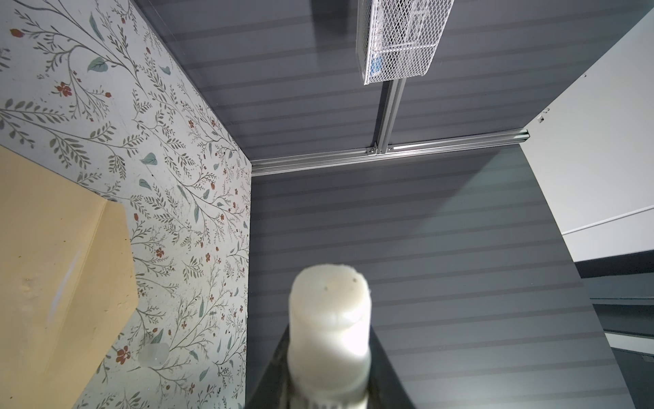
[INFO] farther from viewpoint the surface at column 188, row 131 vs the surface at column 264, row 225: the surface at column 264, row 225
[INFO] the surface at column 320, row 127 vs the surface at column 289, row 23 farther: the surface at column 320, row 127
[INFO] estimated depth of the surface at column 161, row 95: 38.9 cm
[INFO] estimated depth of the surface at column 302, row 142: 74.0 cm
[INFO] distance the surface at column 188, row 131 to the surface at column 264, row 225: 37.1 cm
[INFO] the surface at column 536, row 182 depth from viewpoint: 72.5 cm
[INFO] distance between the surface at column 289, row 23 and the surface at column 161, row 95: 25.6 cm
